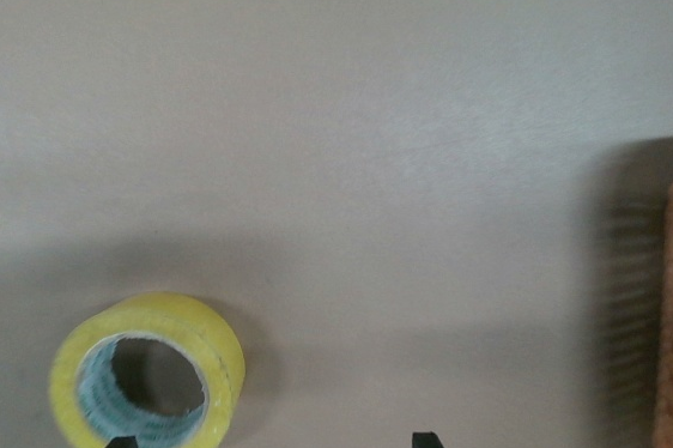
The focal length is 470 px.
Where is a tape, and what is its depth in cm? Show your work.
Location: (92, 409)
Endpoints: (59, 351), (232, 410)
Span in pixels = √((232 - 59)² + (410 - 351)²) = 183 px
Real span ≈ 10.9 cm
Depth = focal length · real span / span in pixels = 470 · 10.9 / 183 = 28.0 cm
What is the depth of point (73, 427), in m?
0.280
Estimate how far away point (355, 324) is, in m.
0.315
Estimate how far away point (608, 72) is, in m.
0.285
